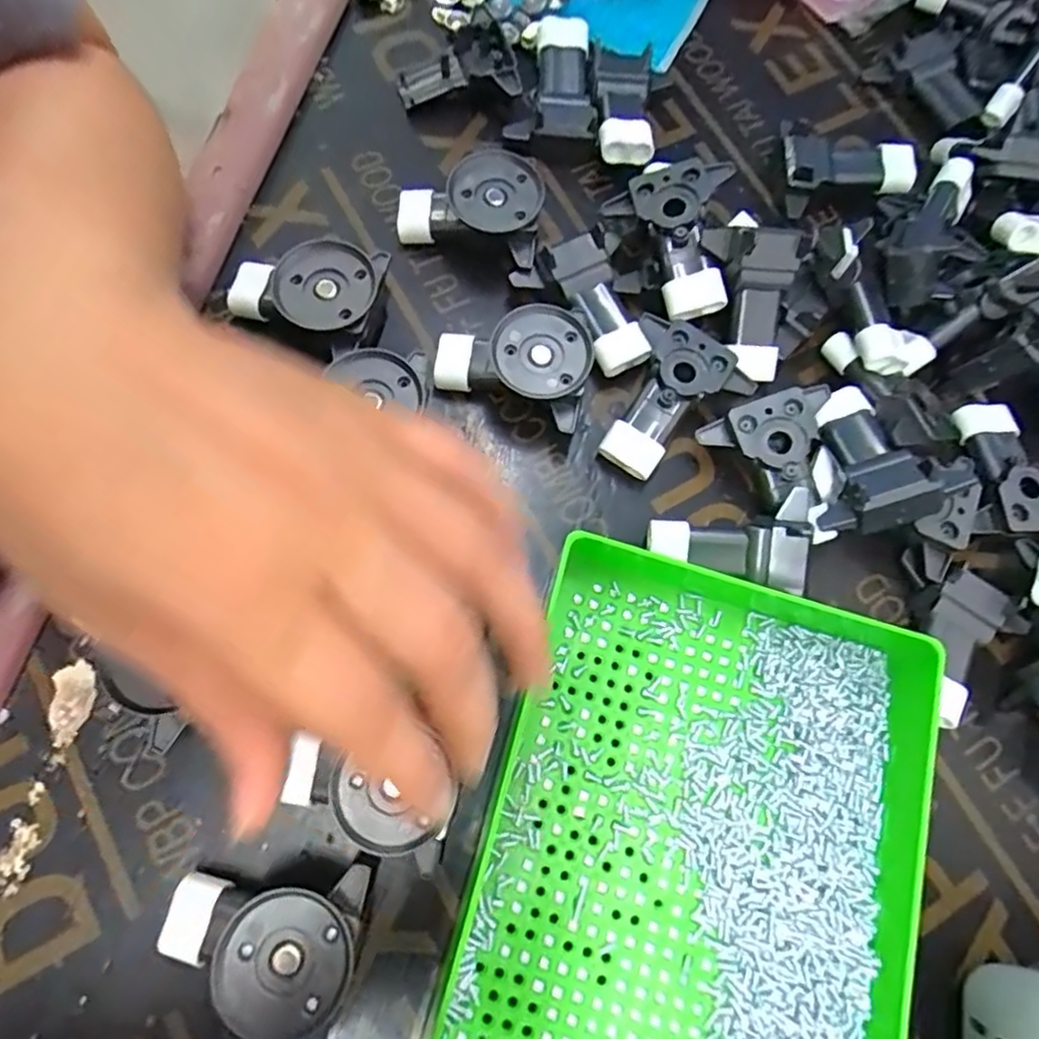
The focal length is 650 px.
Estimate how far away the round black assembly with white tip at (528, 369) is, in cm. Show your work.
Endpoints: (440, 335), (584, 385)
Actual span: about 6.6 cm
Apparent span = sqrt((584 - 440)^2 + (385 - 335)^2) = 152 px
Distance = focal length * actual span / apparent span = 650 * 6.6 / 152 = 28.2 cm
